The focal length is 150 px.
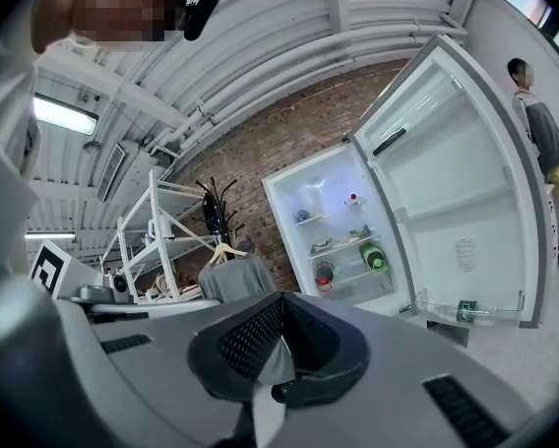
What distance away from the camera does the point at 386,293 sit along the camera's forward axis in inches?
24.92

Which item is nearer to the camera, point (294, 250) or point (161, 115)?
point (294, 250)

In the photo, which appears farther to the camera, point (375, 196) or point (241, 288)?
point (241, 288)

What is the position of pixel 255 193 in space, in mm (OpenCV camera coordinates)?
(-228, -288, 1377)

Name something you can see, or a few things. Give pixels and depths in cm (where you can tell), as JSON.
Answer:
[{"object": "person", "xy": [547, 152]}, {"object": "fridge", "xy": [338, 231], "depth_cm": 100.7}, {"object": "door", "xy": [449, 181]}, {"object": "bottle", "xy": [472, 311]}]

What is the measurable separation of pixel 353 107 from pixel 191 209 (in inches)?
77.20

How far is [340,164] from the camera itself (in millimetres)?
750

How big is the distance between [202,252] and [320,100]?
2.015 metres

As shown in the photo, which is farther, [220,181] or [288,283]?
[220,181]

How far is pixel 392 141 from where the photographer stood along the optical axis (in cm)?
33.9

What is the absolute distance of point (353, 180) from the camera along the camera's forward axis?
771 mm

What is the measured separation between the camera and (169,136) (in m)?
1.305

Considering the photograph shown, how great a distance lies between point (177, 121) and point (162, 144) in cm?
31.1

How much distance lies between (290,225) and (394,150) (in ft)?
1.797

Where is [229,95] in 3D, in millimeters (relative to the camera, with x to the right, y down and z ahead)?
(-508, -1300, 1186)

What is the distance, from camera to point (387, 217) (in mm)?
523

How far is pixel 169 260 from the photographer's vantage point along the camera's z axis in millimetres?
1711

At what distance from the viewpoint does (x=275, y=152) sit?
1324 mm
